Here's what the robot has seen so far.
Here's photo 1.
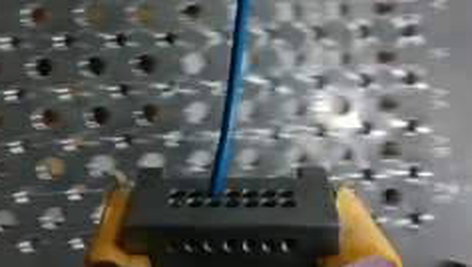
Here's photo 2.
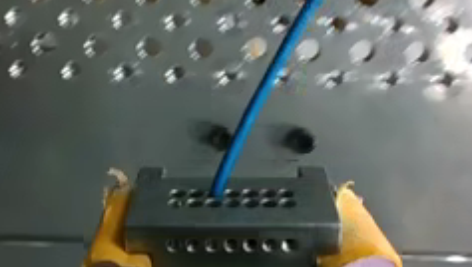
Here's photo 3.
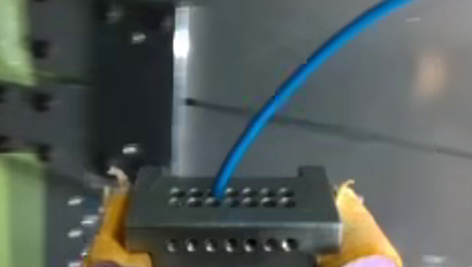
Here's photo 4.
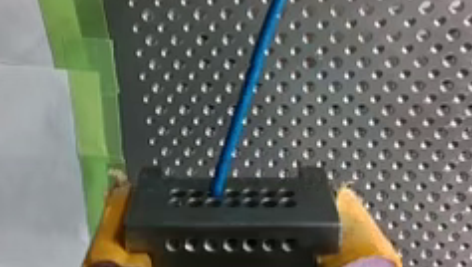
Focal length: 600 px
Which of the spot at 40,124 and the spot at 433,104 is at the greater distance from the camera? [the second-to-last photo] spot at 40,124
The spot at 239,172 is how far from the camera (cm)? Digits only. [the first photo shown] 24.7
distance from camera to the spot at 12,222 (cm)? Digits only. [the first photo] 23.5
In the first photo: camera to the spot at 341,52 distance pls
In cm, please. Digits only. 24.8
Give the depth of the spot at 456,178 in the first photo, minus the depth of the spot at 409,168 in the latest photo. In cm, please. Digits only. -22.8
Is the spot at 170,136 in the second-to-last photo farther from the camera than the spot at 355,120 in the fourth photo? No.
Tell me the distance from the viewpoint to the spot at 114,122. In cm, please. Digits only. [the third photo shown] 31.5
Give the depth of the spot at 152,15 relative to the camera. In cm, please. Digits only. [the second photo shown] 22.2
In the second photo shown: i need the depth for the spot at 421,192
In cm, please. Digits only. 23.5
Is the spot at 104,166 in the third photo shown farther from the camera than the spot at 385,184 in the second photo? Yes.
